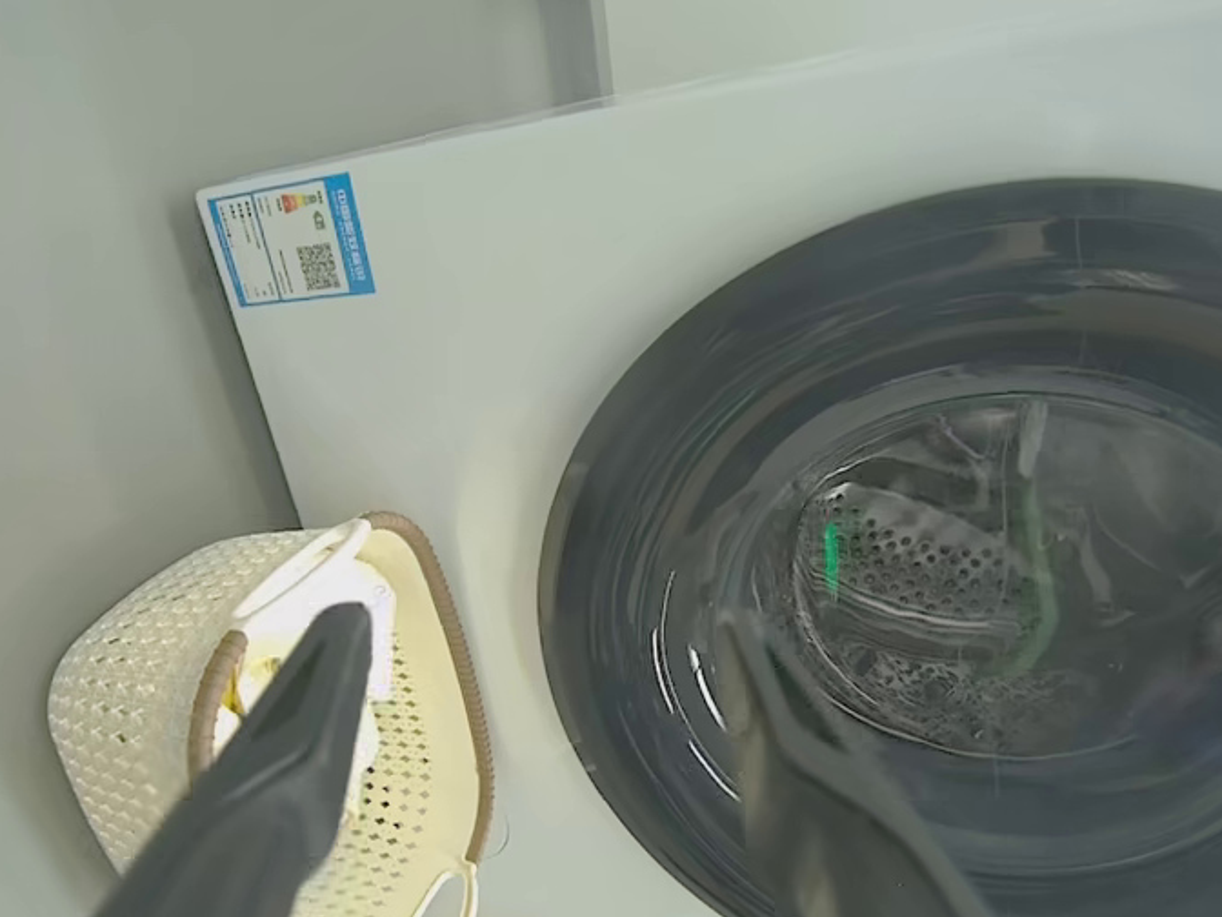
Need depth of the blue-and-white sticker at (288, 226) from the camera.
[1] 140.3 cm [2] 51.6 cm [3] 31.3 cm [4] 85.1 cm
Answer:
2
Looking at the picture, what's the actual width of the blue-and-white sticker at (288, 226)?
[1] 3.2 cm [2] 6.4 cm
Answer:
2
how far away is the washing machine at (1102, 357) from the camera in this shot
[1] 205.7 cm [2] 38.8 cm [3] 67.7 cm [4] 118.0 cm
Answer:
2
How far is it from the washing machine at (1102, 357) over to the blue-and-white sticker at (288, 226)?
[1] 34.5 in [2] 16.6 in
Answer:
2
